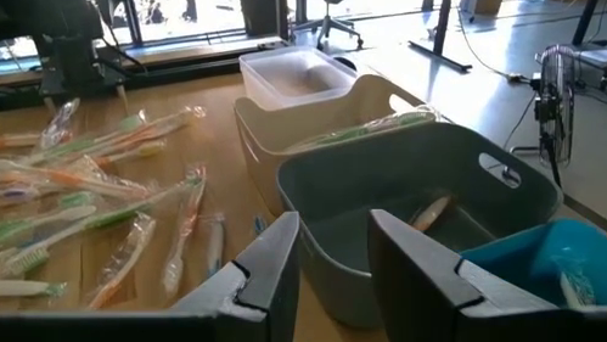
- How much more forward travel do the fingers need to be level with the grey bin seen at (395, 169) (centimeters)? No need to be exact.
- 27 cm
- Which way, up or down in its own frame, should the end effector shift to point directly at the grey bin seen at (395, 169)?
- down
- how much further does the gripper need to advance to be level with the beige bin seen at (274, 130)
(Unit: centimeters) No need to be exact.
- 37 cm
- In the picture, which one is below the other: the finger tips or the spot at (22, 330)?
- the spot at (22, 330)
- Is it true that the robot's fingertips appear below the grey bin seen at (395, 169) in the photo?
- yes
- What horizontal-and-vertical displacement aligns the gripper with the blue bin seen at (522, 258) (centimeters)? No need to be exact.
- 16 cm right and 12 cm down
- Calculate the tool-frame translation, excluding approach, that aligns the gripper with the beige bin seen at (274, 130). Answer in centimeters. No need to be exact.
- 5 cm left and 8 cm down
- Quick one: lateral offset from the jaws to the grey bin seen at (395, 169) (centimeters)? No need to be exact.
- 8 cm right
